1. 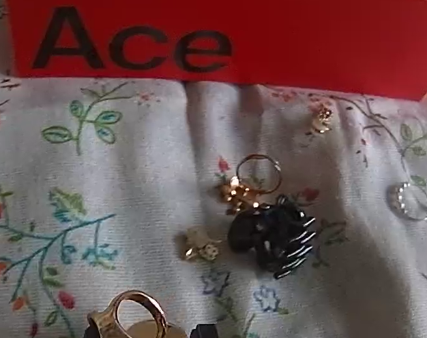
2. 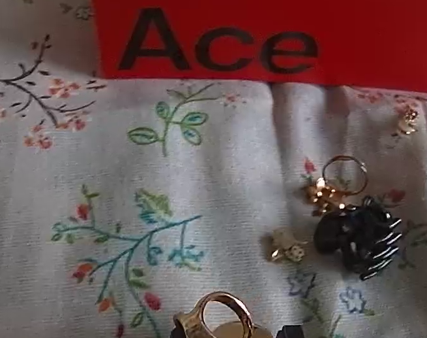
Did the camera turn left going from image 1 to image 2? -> yes
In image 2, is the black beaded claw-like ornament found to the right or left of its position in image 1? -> right
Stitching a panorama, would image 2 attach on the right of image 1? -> no
